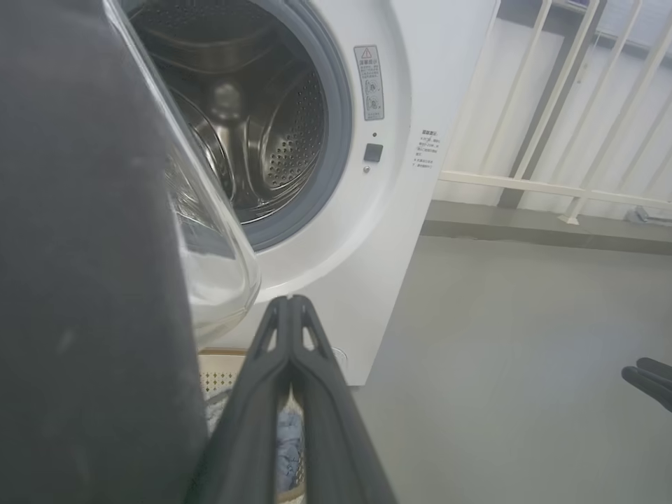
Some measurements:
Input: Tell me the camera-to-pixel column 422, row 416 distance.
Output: about 66.0 centimeters
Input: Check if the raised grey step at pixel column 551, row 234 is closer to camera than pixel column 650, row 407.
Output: nope
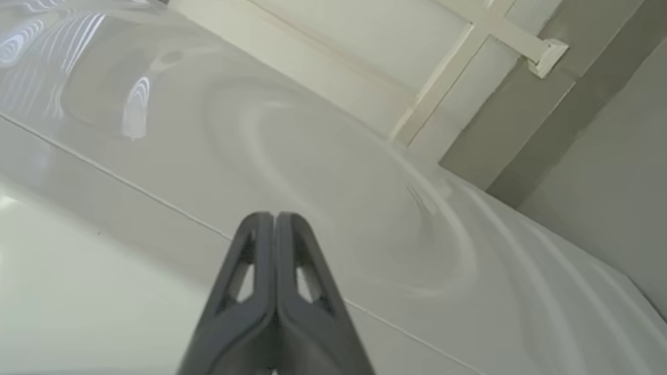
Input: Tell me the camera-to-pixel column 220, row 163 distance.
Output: about 37.6 centimeters
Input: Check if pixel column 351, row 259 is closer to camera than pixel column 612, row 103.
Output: yep
